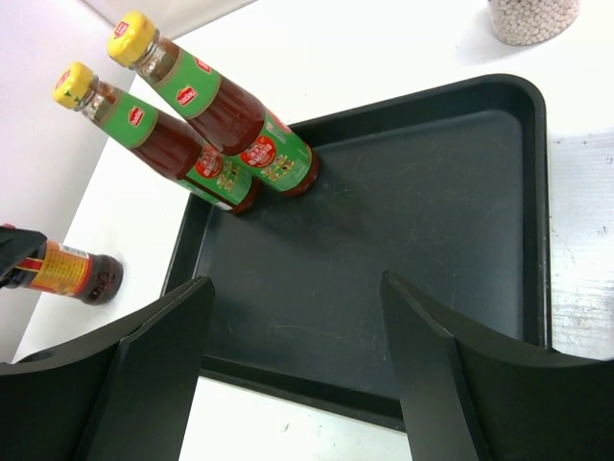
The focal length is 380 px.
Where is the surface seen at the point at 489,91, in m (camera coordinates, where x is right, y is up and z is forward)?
(0.130, 0.102, 0.268)

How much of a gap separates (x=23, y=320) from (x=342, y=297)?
25.10 inches

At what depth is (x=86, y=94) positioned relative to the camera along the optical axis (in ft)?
0.87

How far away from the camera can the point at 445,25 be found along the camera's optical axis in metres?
0.34

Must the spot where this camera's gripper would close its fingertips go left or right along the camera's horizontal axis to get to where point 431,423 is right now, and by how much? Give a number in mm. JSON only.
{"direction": "right", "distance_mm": 35}

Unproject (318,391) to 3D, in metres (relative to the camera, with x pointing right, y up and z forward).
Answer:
(0.007, -0.113, 0.271)

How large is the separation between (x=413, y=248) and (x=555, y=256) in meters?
0.09

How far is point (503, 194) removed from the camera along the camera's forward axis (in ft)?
0.83

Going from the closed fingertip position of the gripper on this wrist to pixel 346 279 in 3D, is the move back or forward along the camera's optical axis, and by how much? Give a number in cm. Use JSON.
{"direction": "forward", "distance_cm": 14.8}

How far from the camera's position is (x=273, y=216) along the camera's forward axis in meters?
0.37

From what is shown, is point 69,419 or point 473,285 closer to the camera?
point 69,419

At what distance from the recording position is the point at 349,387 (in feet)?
0.86

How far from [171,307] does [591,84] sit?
29.2cm

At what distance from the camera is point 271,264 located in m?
0.35

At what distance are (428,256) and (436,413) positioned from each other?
18.9cm

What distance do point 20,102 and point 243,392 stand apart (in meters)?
0.64

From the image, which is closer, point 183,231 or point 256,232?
point 256,232

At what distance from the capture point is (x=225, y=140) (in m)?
0.29

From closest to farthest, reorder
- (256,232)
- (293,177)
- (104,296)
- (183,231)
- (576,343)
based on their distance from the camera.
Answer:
(576,343) < (293,177) < (256,232) < (183,231) < (104,296)

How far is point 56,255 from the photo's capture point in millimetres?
430

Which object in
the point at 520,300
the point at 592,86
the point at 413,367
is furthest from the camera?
the point at 592,86

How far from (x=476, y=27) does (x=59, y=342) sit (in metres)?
0.63

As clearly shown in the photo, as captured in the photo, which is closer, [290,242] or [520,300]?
[520,300]

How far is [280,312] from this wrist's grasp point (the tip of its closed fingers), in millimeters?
182

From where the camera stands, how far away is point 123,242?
52.2 cm

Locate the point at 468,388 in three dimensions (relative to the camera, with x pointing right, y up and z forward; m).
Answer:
(0.030, -0.029, 0.070)

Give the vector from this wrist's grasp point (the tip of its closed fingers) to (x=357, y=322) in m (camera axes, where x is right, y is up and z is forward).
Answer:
(0.041, -0.046, 0.130)
